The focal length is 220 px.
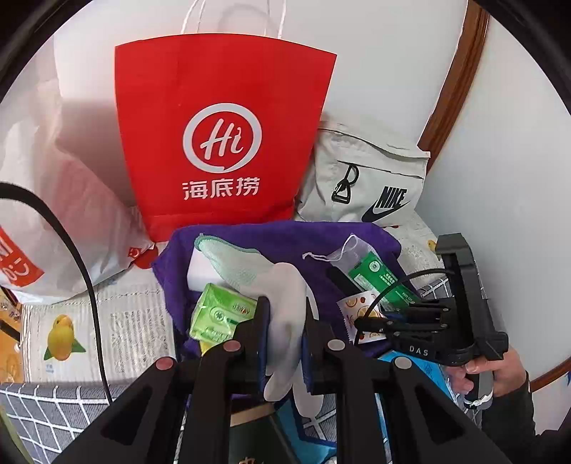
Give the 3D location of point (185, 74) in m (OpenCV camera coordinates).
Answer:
(-0.088, -0.159, 0.139)

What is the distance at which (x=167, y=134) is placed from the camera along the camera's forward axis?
0.593ft

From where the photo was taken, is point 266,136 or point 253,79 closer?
point 253,79

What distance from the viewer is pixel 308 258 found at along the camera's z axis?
0.33 meters

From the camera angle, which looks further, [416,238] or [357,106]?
[416,238]

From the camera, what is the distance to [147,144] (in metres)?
0.18

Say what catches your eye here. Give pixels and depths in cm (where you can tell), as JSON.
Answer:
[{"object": "purple towel", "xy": [286, 238], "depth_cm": 32.4}, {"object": "red paper bag", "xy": [221, 135], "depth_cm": 20.4}, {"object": "black cable", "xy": [85, 278]}, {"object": "white glove", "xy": [286, 303], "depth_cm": 10.7}, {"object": "grey Nike bag", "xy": [367, 182], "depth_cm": 33.3}, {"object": "white plastic bag", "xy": [83, 208]}]

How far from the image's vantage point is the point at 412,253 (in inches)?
16.06

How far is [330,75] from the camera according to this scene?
7.19 inches

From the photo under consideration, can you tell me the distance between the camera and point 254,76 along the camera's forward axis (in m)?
0.16

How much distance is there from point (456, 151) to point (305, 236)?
0.58 meters

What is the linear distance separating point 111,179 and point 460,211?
883 mm

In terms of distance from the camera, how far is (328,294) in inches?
11.64

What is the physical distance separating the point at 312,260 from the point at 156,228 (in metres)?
0.24

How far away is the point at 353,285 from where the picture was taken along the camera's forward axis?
30.6cm

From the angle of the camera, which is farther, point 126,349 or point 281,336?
point 126,349

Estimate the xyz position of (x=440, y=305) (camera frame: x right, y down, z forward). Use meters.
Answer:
(0.184, 0.066, 0.200)

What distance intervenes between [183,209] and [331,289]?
0.756 ft
